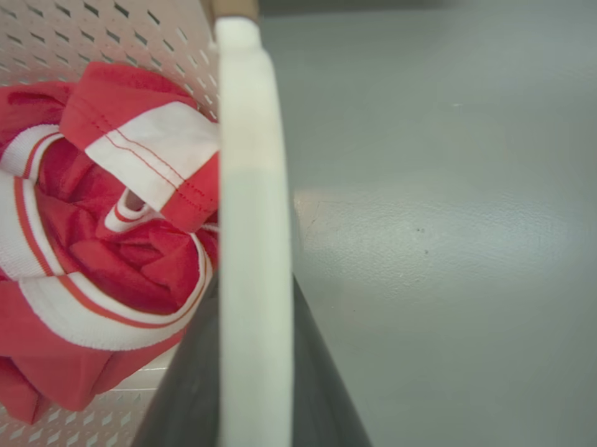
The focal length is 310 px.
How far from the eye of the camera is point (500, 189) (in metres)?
0.190

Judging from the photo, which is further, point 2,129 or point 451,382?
point 451,382

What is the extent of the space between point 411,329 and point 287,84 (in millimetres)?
170

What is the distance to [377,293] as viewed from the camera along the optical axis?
0.626ft

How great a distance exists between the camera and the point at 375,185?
0.639ft

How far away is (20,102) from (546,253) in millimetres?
299

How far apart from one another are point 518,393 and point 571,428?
0.039 meters

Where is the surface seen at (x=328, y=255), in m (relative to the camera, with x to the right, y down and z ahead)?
(0.018, 0.020, 0.193)

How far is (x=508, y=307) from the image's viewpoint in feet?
0.611

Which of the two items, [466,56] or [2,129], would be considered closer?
[2,129]

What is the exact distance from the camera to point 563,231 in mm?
187

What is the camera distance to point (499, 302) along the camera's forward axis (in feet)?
0.613

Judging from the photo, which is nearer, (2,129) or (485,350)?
(2,129)

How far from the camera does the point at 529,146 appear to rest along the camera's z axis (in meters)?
0.191

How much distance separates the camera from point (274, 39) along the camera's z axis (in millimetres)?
201

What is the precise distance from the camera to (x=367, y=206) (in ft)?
0.637

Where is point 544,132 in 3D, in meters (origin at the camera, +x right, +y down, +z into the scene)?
(0.140, -0.052, 0.190)

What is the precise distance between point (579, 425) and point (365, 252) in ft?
0.526

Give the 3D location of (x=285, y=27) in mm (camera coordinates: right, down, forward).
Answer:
(-9, -124, 201)

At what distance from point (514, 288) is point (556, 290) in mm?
23

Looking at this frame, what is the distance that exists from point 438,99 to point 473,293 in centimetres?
11.7
